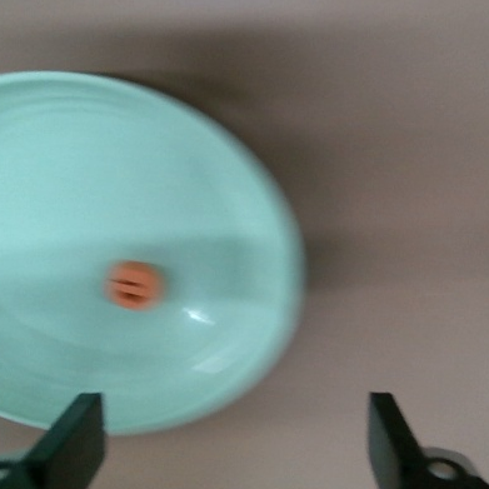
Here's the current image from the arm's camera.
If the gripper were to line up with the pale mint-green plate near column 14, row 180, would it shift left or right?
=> Left.
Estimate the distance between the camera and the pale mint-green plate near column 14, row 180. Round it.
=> 22 cm.
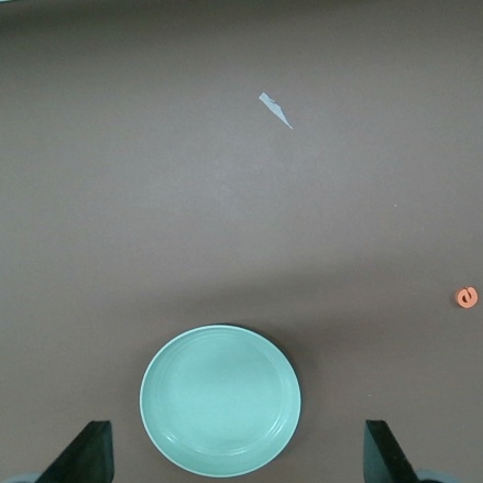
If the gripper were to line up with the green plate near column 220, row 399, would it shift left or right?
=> Left.
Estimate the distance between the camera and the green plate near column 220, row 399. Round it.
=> 54 cm.
